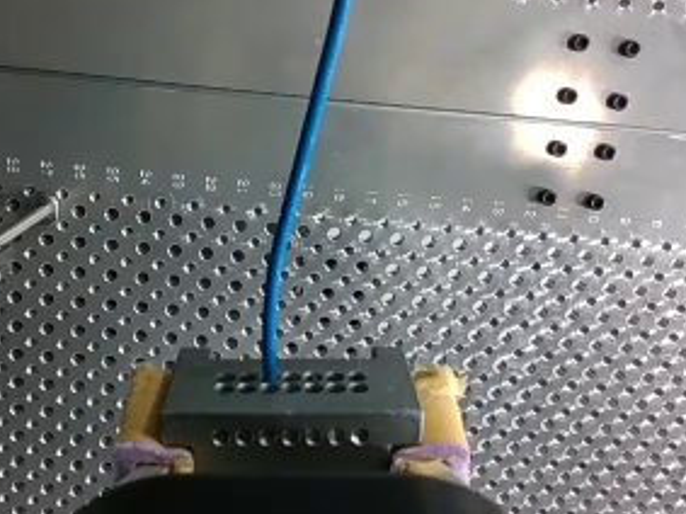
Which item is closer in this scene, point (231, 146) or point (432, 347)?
point (231, 146)

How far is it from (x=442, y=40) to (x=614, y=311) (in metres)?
0.208

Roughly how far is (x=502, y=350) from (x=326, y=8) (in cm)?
24.4

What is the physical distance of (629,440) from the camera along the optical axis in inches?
20.42

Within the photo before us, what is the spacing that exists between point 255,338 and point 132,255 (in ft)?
0.315

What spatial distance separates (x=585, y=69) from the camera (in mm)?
448

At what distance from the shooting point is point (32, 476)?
0.490 m

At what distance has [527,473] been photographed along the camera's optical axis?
52.0cm

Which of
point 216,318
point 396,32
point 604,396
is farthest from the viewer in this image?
point 604,396

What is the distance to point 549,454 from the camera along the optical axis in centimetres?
51.7

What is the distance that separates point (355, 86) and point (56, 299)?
0.230 meters

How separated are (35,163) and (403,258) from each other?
23.5 cm

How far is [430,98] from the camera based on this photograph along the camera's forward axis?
0.444m

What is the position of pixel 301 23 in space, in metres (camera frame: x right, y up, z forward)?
(-0.024, 0.134, 0.426)

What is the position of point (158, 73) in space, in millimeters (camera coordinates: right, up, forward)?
(-108, 107, 426)

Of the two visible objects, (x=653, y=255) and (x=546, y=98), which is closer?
(x=546, y=98)

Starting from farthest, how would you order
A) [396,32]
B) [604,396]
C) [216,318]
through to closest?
[604,396], [216,318], [396,32]

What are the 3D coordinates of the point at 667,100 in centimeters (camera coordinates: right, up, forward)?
(19.2, 9.2, 45.7)

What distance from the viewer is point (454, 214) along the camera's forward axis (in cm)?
46.4

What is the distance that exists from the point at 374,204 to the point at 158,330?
16.2cm

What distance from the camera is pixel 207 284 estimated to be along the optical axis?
18.37 inches

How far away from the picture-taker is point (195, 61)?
1.397 feet

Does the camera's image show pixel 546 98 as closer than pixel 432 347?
Yes
